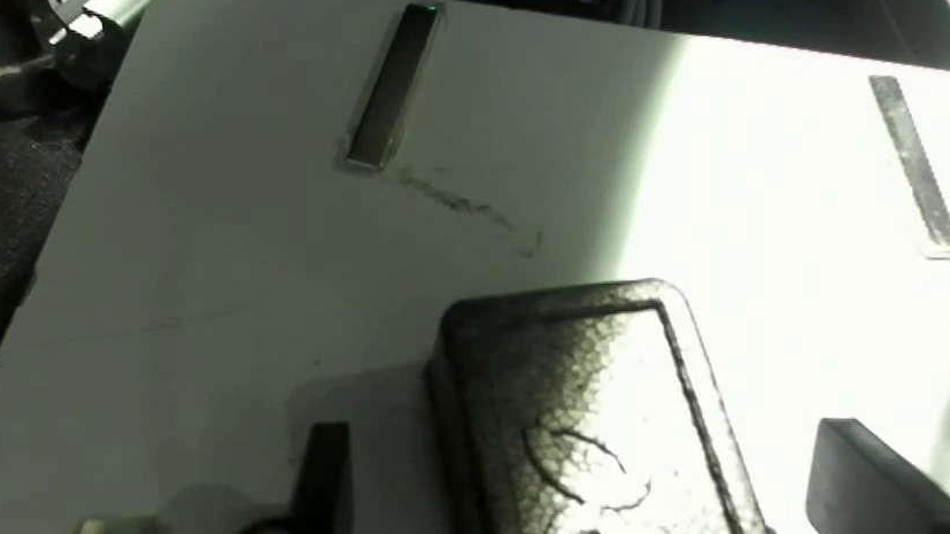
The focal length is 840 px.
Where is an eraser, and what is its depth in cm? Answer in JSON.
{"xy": [595, 433], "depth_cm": 15.2}
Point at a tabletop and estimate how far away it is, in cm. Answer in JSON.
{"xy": [216, 248], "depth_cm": 20.6}
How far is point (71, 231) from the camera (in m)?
0.208
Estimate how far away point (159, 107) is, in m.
0.227
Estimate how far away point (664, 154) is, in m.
0.223
